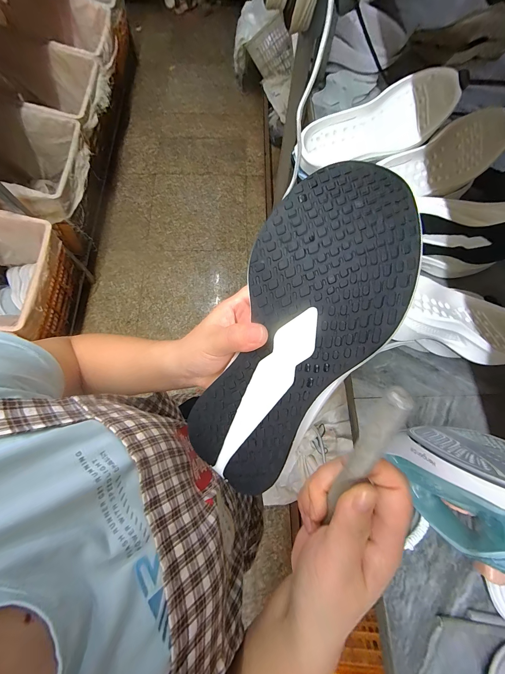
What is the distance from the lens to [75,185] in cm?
118.1

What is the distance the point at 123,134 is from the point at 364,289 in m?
2.445

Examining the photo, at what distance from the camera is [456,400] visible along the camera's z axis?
1.445 feet

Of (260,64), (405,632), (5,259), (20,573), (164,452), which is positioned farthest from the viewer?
(260,64)

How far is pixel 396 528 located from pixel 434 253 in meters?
0.474

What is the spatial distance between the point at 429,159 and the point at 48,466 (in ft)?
2.293

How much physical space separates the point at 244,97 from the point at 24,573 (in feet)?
8.874

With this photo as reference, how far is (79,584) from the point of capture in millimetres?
161

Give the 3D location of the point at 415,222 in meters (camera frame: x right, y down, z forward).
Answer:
(0.106, -0.075, 0.173)

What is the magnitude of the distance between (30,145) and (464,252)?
186.0 cm

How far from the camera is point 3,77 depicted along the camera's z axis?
4.560ft

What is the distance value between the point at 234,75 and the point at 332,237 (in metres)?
2.741

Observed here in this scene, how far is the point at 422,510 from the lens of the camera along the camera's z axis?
0.363 meters

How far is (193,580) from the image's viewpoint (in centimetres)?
19.6

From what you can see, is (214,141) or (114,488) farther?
(214,141)

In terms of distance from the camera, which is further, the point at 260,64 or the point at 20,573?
the point at 260,64

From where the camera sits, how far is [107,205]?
5.434 feet

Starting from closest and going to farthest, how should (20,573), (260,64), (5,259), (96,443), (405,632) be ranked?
(20,573)
(96,443)
(405,632)
(5,259)
(260,64)

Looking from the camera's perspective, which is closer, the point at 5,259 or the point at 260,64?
the point at 5,259

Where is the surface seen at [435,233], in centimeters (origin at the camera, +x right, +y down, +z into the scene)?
(29.7, -16.8, 43.1)

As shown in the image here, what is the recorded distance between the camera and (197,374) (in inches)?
9.62

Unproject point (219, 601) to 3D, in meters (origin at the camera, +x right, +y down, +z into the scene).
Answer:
(-0.026, 0.207, 0.208)

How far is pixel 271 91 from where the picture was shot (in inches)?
75.87
